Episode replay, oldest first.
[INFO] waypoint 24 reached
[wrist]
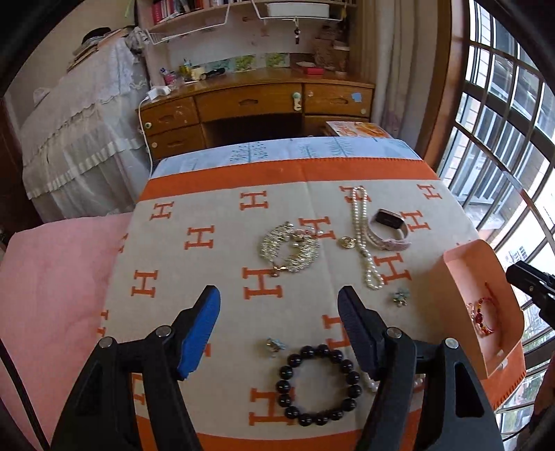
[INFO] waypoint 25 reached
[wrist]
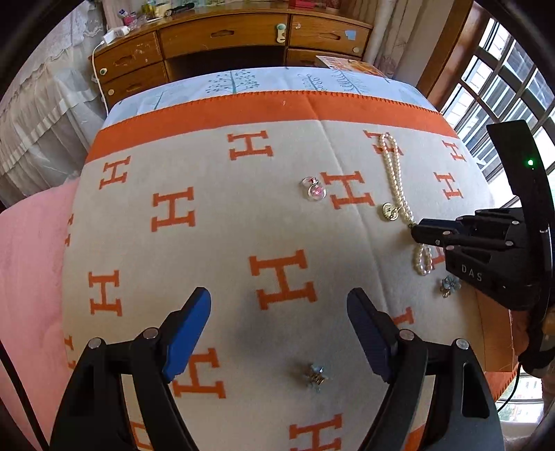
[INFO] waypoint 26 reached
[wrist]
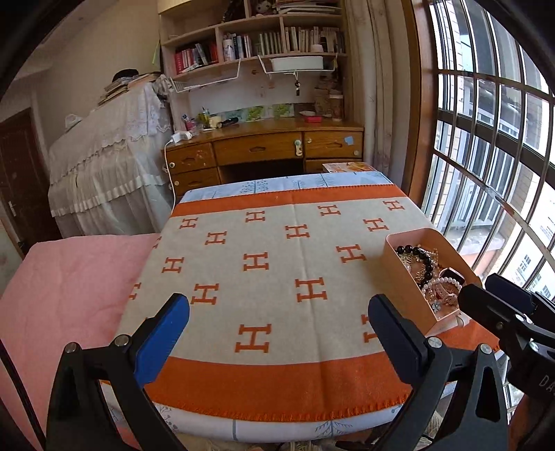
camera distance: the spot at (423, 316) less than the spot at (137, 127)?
Yes.
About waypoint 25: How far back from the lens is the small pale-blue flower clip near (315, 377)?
Roughly 13.6 centimetres.
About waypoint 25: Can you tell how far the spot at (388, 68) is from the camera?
Roughly 63.0 centimetres.
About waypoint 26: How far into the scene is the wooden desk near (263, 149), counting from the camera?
Roughly 109.3 centimetres.
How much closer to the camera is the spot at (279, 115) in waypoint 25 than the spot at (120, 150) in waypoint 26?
78.8 centimetres.
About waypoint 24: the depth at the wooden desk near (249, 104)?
Roughly 83.7 centimetres.
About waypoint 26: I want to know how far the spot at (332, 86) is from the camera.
Roughly 118.4 centimetres.
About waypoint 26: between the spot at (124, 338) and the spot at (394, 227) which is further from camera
The spot at (394, 227).
